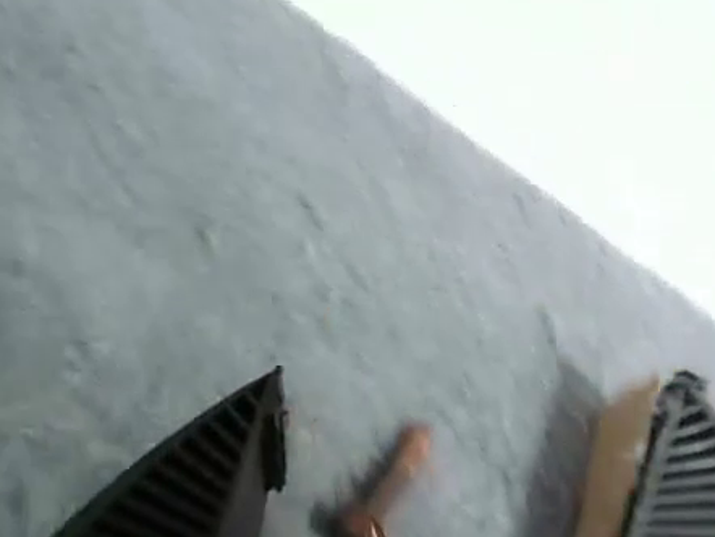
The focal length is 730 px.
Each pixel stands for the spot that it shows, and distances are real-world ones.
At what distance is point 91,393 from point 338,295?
129 millimetres

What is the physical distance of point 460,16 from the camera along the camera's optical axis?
44.9 centimetres

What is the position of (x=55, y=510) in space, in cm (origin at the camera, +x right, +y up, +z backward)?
(-7.9, -6.3, -18.6)

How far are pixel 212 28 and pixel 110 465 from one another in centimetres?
23.9

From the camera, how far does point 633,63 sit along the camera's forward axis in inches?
18.81

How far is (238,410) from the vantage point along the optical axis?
0.392 ft

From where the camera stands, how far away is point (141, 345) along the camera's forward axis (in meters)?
0.23

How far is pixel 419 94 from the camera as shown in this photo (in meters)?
0.48

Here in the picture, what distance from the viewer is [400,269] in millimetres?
361

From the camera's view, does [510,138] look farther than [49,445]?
Yes

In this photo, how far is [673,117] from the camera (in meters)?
0.51

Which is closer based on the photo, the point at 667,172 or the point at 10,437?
the point at 10,437

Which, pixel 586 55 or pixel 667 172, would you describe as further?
pixel 667 172

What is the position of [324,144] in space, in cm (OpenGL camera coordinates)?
(-1.7, 6.4, -37.6)

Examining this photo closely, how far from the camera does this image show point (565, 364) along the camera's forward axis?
0.42m

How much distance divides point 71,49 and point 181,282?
0.11m

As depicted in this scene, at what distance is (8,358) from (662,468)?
0.562 ft

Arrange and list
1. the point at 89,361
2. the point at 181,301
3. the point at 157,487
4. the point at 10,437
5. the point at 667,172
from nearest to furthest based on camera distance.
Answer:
the point at 157,487, the point at 10,437, the point at 89,361, the point at 181,301, the point at 667,172

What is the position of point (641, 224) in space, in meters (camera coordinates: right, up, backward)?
(0.217, 0.034, -0.573)

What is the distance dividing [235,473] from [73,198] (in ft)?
0.56

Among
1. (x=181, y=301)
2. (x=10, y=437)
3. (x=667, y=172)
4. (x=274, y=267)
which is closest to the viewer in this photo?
(x=10, y=437)

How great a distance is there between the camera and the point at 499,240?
452 millimetres

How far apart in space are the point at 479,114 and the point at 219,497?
43.0cm
